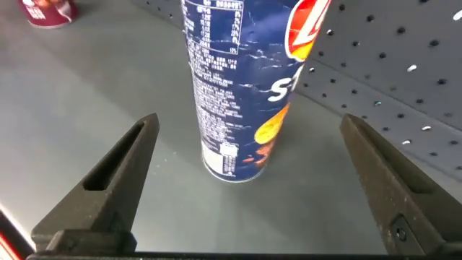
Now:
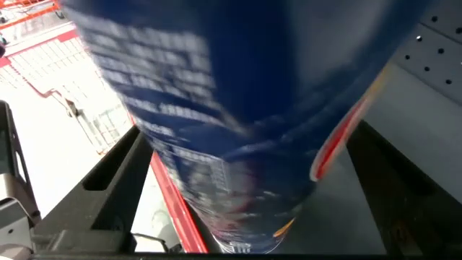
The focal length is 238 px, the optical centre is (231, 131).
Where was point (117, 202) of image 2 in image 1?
on the gripper
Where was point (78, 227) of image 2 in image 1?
on the gripper
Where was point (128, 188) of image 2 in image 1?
on the gripper
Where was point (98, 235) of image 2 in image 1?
on the gripper
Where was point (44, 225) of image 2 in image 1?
on the gripper
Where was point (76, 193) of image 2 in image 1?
on the gripper
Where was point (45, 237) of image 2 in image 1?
on the gripper
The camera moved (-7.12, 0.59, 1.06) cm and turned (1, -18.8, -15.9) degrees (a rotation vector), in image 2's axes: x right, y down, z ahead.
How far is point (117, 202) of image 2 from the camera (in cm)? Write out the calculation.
Match in image 1: it moves with the camera, so can't triangulate
Depth: about 7.8 cm
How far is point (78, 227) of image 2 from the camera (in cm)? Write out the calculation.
Match in image 1: it moves with the camera, so can't triangulate
Depth: about 6.5 cm
